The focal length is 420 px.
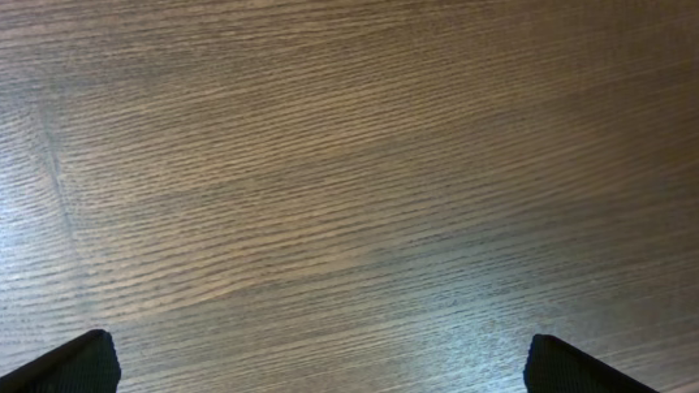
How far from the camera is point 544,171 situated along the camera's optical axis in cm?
21.9

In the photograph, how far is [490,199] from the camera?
0.215 m

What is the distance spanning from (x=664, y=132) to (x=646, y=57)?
0.040m

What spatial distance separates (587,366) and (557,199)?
16.0 centimetres

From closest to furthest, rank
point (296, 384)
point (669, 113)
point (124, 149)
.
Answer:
point (124, 149)
point (296, 384)
point (669, 113)

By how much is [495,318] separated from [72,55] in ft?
0.767

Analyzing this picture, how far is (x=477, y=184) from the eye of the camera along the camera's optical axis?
213 millimetres

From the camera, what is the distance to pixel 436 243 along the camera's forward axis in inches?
8.32

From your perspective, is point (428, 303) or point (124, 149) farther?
point (428, 303)

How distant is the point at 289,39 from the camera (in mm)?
189

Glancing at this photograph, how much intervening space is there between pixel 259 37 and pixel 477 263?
5.94 inches

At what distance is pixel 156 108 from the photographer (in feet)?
0.591

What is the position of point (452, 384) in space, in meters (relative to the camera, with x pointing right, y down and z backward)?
(0.053, 0.097, -0.220)

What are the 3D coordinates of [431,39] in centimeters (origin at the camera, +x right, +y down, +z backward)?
(3.8, -7.4, -20.2)

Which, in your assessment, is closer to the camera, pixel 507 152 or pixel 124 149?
pixel 124 149

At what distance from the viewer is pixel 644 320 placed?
239 millimetres

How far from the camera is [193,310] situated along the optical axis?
0.191 metres

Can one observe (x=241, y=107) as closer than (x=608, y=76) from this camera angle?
Yes

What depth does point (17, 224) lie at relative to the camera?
0.173m

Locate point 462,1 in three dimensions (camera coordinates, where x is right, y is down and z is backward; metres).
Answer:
(0.053, -0.092, -0.204)

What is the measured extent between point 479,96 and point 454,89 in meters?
0.013

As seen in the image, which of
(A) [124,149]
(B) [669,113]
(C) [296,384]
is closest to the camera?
(A) [124,149]

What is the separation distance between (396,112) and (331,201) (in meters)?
0.052
